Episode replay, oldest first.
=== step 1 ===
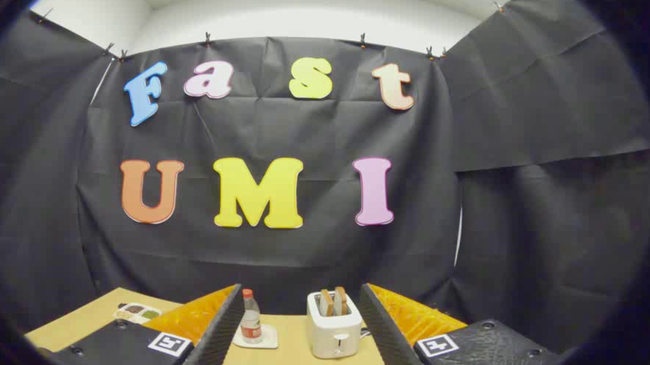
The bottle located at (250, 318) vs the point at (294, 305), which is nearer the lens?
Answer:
bottle located at (250, 318)
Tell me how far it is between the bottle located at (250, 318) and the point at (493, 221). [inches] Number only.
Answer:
36.3
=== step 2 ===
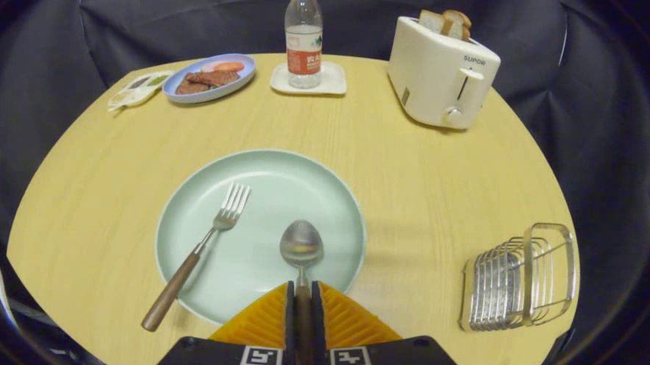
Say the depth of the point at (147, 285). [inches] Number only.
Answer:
6.7
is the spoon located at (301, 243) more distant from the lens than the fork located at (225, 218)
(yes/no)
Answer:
no
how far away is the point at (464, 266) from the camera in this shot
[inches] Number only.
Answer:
8.2
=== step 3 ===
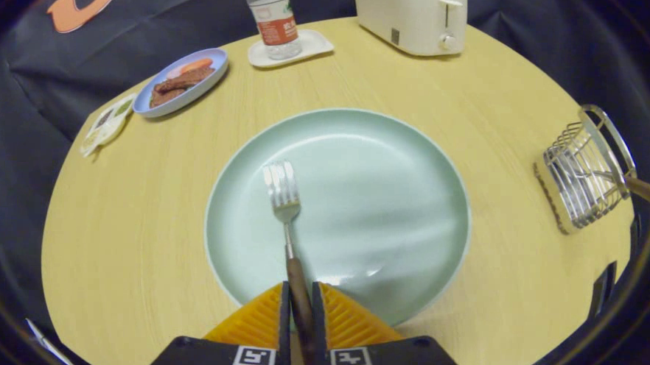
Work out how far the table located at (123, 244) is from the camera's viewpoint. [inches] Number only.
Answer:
7.4
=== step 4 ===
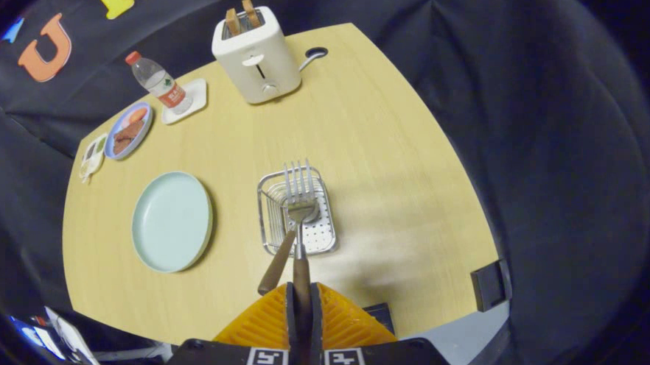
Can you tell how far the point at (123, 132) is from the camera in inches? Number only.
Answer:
18.4
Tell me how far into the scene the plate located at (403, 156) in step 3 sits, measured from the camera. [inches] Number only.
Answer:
8.0
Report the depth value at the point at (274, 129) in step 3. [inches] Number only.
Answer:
8.3
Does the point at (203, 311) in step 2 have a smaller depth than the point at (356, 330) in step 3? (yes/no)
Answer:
no
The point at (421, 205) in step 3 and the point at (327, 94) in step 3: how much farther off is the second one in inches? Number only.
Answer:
4.1
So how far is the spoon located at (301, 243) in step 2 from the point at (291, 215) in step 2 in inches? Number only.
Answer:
2.2
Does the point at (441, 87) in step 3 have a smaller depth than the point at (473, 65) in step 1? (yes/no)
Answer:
yes
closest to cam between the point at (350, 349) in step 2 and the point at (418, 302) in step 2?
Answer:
point at (350, 349) in step 2
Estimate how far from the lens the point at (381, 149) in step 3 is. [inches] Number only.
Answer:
8.3
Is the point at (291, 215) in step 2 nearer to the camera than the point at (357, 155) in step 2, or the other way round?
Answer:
point at (291, 215) in step 2
